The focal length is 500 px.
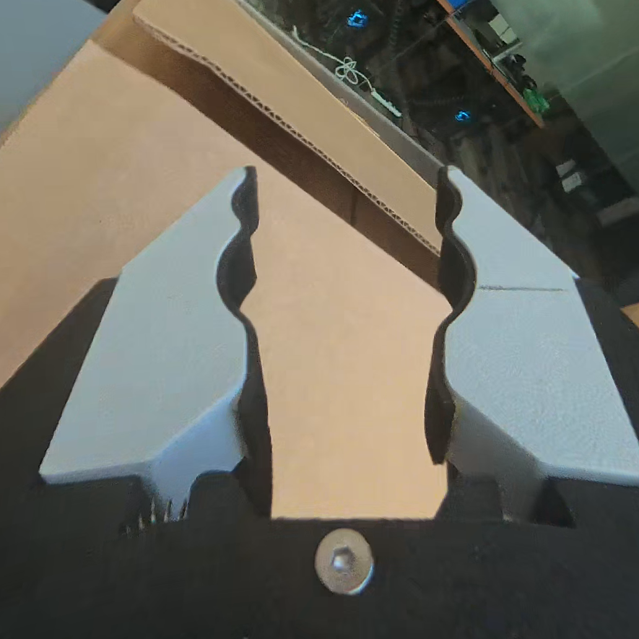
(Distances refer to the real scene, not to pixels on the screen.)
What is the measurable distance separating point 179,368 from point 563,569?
0.06 meters

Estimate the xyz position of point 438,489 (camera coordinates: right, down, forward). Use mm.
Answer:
(71, 93, 313)

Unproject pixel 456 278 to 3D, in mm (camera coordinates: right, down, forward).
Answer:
(28, -9, 102)

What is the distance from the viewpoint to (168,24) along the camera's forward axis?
0.826ft

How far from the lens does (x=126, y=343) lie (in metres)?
0.08

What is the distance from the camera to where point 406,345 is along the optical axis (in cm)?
31.4

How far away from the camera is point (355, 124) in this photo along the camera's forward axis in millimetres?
341

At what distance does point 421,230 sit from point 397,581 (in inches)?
12.02

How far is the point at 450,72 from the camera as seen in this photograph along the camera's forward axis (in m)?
3.25

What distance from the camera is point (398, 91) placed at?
3.24 meters

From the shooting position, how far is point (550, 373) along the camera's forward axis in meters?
0.08

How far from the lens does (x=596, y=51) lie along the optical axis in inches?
101.33

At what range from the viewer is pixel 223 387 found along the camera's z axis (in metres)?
0.08

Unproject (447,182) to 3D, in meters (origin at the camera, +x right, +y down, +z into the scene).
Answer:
(0.032, -0.034, 0.116)
